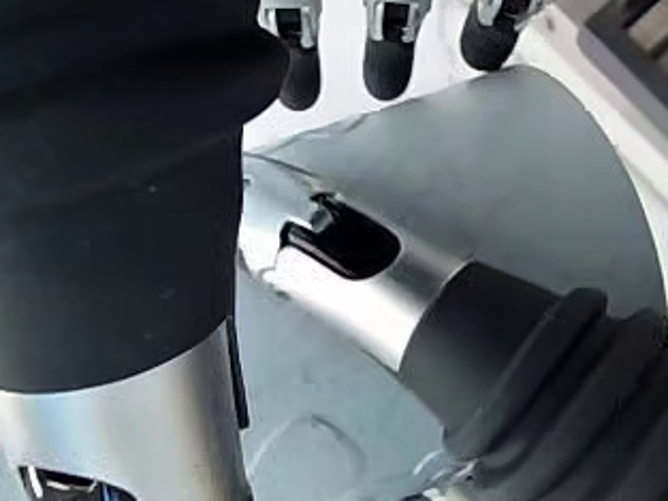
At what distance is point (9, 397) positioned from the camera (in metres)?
0.07

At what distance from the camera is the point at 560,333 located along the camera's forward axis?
0.317 feet

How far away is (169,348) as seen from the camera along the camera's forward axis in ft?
0.21

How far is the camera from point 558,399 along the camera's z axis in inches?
3.78

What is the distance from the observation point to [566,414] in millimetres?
96

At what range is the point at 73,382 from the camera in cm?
6.3

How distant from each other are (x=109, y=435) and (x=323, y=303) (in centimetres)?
4.6

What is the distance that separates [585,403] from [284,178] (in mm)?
59

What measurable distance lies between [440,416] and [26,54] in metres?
0.08

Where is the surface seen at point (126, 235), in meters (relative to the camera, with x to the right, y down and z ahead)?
(-0.018, -0.001, 0.056)

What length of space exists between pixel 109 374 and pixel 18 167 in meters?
0.02

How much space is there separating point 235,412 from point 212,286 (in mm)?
22

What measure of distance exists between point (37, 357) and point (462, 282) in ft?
0.20

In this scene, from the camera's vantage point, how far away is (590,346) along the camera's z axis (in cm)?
9.8

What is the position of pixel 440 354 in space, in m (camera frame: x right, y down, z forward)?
(0.016, 0.016, 0.099)

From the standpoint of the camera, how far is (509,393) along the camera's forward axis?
0.10 m

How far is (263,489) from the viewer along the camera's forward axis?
117mm

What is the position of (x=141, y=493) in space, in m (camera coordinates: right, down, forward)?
(-0.021, 0.026, 0.069)
